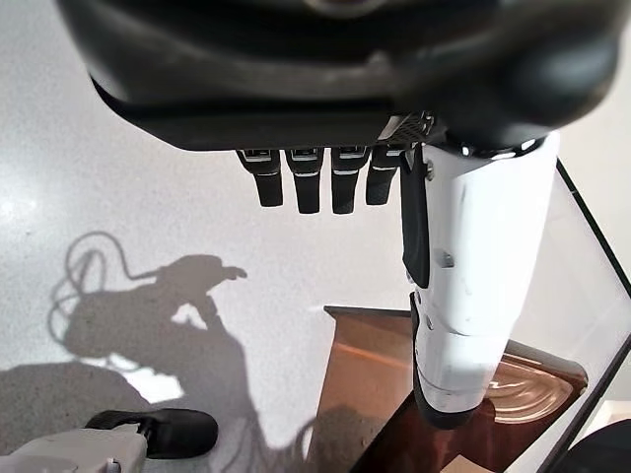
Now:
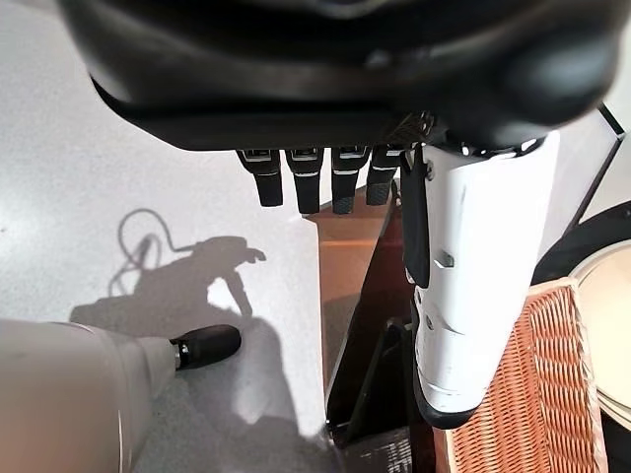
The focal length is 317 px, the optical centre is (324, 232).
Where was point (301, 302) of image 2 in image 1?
[296, 408]
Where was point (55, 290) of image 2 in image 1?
[48, 314]
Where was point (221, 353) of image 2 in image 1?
[192, 448]
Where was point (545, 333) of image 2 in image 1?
out of view
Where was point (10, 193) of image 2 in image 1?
[53, 200]
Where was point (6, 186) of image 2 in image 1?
[53, 192]
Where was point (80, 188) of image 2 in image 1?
[122, 216]
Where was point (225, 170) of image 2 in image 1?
[265, 240]
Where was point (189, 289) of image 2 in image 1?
[185, 356]
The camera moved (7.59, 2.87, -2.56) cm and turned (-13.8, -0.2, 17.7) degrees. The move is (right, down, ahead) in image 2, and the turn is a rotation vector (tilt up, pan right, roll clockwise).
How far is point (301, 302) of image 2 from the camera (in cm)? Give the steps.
Match in image 1: (296, 408)
Lens distortion: small
Without the rotation = (296, 408) rotated by (13.8, 0.2, -17.7) degrees = (338, 319)
Parallax in x = 338 − 301 = 37 px
Pixels from centre = 338 − 324 = 14 px
Depth = (focal length × move right − pixels from centre × move ahead) / parallax = (317 × 7.59 − 14 × (-2.56)) / 37 = (2406.03 − (-35.84)) / 37 = 2441.87 / 37 = 66.0 cm
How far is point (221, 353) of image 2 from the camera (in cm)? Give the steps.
Match in image 1: (192, 448)
Lens distortion: small
Without the rotation = (192, 448) rotated by (13.8, 0.2, -17.7) degrees = (262, 376)
Parallax in x = 262 − 221 = 41 px
Pixels from centre = 262 − 324 = -62 px
Depth = (focal length × move right − pixels from centre × move ahead) / parallax = (317 × 7.59 − (-62) × (-2.56)) / 41 = (2406.03 − 158.72) / 41 = 2247.31 / 41 = 54.8 cm
